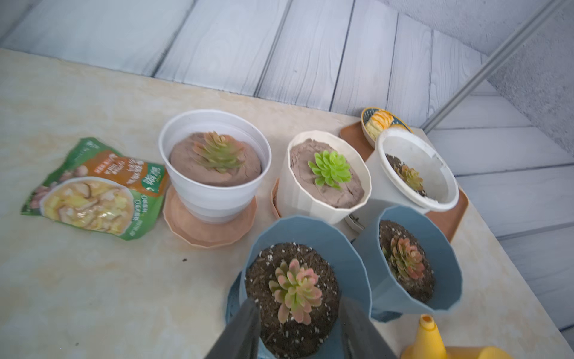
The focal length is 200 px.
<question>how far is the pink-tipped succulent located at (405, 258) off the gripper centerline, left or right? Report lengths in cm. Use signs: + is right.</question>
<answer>+16</answer>
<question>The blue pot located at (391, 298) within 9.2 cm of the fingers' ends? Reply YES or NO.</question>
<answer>NO</answer>
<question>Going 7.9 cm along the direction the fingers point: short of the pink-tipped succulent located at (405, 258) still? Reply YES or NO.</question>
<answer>YES</answer>
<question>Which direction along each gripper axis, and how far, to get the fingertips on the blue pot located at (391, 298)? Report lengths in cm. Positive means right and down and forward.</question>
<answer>+12, +14, +10</answer>
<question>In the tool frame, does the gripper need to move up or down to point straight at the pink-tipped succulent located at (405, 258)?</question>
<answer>down</answer>
